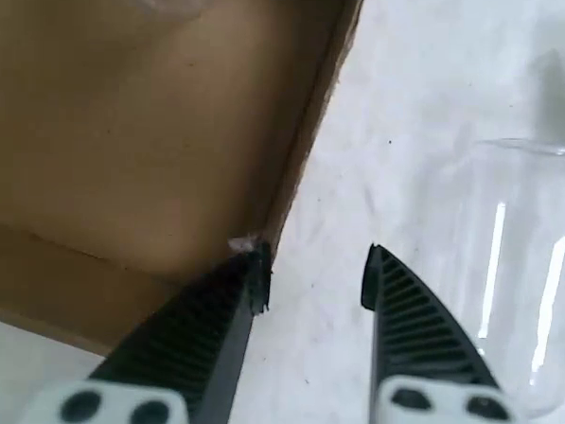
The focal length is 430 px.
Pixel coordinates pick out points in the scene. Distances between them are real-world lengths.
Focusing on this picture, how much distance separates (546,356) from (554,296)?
0.085 ft

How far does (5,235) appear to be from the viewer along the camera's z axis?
0.171 meters

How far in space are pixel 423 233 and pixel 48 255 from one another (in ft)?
0.478

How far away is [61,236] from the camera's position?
175 mm

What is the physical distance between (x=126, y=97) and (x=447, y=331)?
138 mm

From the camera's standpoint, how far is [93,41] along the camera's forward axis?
0.530 feet

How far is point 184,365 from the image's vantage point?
8.8 centimetres

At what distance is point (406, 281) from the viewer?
113mm

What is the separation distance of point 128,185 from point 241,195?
4.5 cm

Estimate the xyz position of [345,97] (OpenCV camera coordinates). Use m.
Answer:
(0.024, -0.043, 0.161)

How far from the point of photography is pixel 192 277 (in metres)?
0.174

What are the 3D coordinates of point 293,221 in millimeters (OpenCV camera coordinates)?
(5, 4, 170)

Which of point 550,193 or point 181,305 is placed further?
point 550,193

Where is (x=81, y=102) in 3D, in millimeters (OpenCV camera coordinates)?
(-76, -42, 166)

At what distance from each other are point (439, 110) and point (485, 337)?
3.70 inches

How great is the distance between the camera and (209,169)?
0.547 ft

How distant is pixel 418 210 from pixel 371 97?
4.8 centimetres

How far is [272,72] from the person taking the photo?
6.27 inches

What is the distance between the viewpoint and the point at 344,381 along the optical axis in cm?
18.1

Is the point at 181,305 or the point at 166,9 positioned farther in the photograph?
the point at 166,9
